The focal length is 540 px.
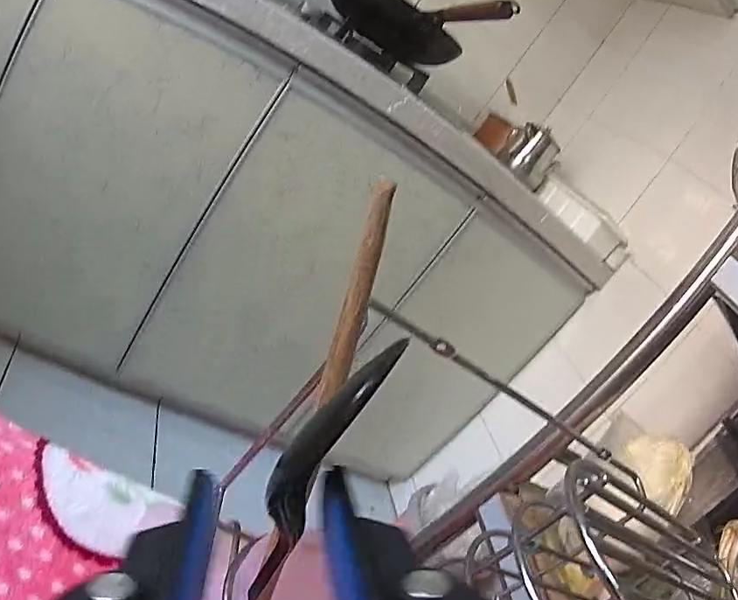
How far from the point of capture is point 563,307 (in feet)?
3.754

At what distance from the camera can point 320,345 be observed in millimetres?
1043

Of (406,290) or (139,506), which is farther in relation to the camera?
(406,290)

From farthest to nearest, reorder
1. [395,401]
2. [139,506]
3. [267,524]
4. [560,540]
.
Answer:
[395,401] → [267,524] → [560,540] → [139,506]

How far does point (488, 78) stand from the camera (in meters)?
1.404

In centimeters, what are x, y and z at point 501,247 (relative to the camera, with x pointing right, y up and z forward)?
(25.6, 10.1, 101.5)

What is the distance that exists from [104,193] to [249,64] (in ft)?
1.008

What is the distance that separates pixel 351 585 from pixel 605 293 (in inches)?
45.84

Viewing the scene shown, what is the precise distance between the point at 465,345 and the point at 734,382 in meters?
0.567

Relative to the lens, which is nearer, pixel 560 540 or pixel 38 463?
pixel 38 463

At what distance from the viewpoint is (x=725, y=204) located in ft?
3.053

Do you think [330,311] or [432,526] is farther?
[330,311]

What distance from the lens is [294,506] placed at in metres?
0.109

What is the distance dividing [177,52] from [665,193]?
1.020 metres

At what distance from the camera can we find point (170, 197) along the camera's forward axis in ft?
2.650

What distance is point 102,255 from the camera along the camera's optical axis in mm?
830

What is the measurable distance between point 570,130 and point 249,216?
1002 mm

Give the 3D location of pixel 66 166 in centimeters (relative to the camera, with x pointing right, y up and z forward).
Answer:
(-46.1, 22.1, 73.1)

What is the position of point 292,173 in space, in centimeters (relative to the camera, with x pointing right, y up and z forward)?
(-11.8, 20.3, 84.3)

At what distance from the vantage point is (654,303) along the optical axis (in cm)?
100.0

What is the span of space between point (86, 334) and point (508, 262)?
0.820 meters

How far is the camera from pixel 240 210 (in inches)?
33.58

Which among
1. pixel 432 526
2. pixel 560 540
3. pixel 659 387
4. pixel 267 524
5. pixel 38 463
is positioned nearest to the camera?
pixel 38 463
